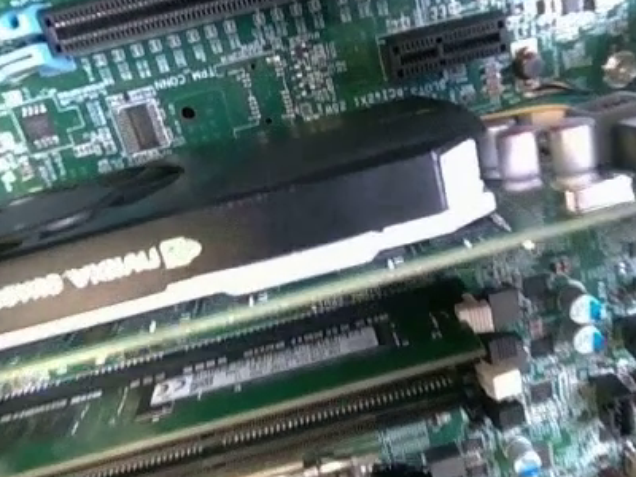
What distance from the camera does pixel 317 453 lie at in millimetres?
170

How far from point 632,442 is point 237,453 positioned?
4.65 inches

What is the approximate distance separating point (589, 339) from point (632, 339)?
0.015 meters

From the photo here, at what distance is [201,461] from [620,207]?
5.06 inches

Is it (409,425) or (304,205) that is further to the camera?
(409,425)

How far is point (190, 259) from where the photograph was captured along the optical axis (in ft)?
0.255

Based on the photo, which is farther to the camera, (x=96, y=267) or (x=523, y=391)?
(x=523, y=391)

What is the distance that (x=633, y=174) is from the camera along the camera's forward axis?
0.261 ft

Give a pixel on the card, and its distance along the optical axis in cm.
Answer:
(164,253), 7.7 cm

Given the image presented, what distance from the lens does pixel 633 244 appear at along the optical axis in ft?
0.521

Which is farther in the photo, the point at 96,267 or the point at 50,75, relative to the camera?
the point at 50,75

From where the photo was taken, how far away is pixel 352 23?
0.138 m

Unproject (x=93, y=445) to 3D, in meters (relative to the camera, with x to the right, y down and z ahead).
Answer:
(-0.048, 0.044, 0.131)

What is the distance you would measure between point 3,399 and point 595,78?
6.43 inches

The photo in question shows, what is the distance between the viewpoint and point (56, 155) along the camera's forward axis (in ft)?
0.463

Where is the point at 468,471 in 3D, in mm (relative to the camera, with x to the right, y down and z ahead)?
(44, 69, 177)

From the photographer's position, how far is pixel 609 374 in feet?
0.558

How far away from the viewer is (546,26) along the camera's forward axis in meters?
0.141
